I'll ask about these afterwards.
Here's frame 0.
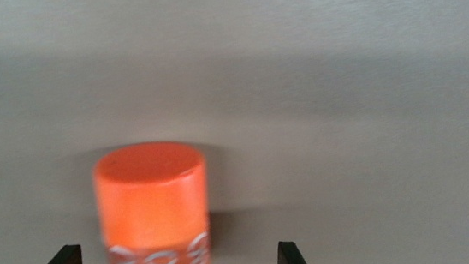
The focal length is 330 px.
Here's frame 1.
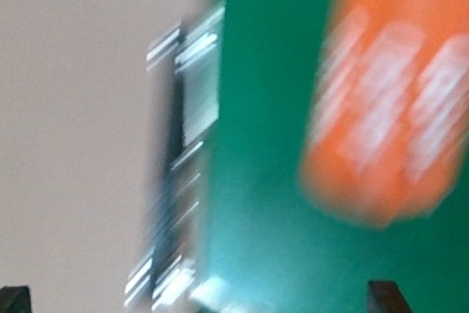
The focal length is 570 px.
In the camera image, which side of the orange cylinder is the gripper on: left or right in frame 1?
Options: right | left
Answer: left
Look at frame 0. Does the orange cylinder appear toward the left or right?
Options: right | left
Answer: left
